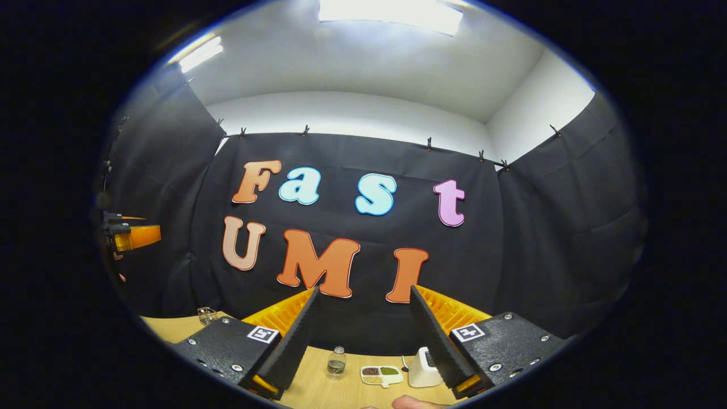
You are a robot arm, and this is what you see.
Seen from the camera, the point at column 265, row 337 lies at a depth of 5.6 cm.
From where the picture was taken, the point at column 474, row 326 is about 5.8 cm away.
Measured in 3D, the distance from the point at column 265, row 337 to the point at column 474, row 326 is 9.0 cm.
